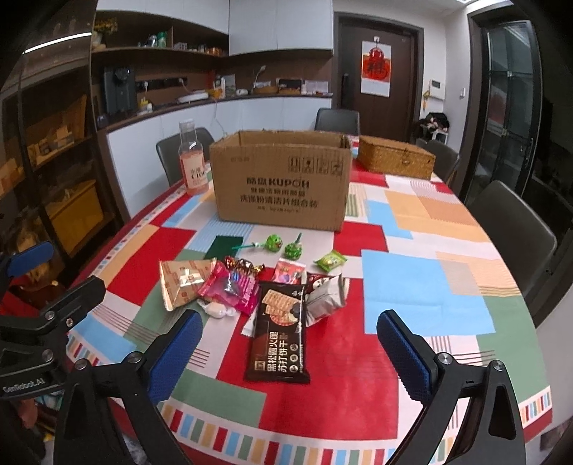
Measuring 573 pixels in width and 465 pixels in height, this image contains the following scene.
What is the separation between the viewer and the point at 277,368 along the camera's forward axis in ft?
0.624

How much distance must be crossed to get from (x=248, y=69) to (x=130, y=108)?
4.818ft

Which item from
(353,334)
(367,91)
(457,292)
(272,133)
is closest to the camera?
(353,334)

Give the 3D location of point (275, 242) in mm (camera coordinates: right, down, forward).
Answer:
(-22, -6, 336)

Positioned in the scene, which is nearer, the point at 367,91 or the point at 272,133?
the point at 272,133

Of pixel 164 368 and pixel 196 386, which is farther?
pixel 196 386

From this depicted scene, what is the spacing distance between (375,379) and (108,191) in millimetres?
1309

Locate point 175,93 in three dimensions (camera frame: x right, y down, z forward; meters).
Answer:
(-1.016, -1.354, 1.407)

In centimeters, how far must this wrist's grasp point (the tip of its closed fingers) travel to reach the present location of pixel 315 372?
12.0

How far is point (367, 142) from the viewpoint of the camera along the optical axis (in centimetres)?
62.2

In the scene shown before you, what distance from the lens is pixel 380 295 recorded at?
0.911ft

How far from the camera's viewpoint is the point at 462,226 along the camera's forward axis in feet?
1.363

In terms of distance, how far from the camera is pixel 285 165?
32.2cm

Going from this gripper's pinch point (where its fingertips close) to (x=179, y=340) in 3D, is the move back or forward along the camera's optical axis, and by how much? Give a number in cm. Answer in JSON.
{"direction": "back", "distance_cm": 4.6}

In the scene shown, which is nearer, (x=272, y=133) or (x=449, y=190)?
(x=272, y=133)

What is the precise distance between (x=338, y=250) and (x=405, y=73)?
2658mm

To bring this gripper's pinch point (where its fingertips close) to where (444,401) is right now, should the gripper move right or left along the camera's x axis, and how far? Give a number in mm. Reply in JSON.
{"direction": "right", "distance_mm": 46}

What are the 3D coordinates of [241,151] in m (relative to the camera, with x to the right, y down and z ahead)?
(-0.075, -0.148, 0.317)

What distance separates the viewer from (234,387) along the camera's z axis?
0.185 meters

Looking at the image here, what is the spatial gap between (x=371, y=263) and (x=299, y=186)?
0.165 meters

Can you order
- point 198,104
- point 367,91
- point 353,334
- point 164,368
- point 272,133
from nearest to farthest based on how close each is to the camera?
point 164,368, point 353,334, point 272,133, point 198,104, point 367,91

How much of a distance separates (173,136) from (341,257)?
98.0cm

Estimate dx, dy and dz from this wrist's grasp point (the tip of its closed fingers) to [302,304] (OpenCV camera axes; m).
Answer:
(0.013, 0.029, 0.115)

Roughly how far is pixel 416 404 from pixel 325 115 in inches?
77.28

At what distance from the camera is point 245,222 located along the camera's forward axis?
40.9cm

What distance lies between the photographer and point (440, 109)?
1658 millimetres

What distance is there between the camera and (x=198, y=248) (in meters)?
0.357
